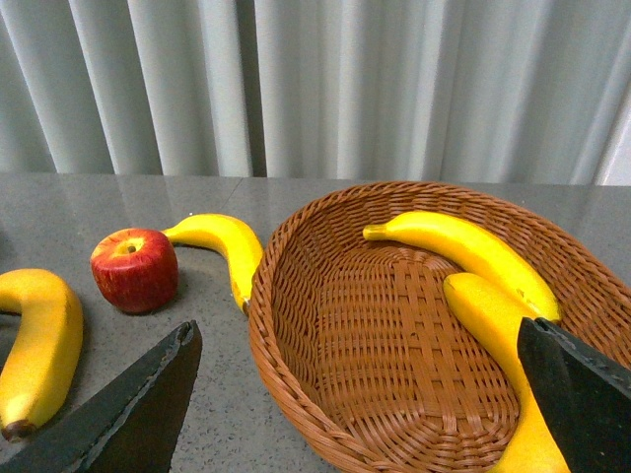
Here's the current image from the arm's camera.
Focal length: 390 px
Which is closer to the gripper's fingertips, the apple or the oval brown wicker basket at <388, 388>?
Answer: The oval brown wicker basket
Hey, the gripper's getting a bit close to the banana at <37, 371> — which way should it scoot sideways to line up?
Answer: Left
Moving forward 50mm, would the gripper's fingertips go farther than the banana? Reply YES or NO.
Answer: NO
